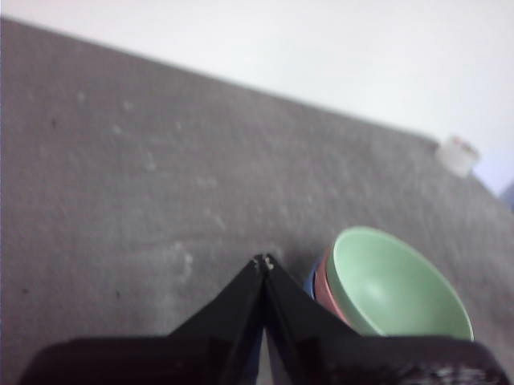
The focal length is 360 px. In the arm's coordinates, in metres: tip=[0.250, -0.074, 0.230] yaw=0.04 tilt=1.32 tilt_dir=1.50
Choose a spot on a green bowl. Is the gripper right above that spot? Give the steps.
Green bowl: pixel (397, 285)
Going straight down, the gripper lands: below the picture
Error right in the picture ≈ 0.233 m
Error up in the picture ≈ 0.183 m
Picture right, in the arm's axes = (cos(yaw), sin(yaw)) = (cos(0.04), sin(0.04)) = (0.999, 0.040)
Picture up, in the arm's axes = (-sin(yaw), cos(yaw)) = (-0.040, 0.999)
Move = error right × picture right + error up × picture up = 0.233 × (0.999, 0.040) + 0.183 × (-0.040, 0.999) = (0.225, 0.192) m
Target = tip + move = (0.250, -0.074) + (0.225, 0.192) = (0.475, 0.118) m
Distance to move = √(0.225² + 0.192²) = 0.296 m
Lined up (within 0.02 m)? 0.296 ≥ 0.02, so no
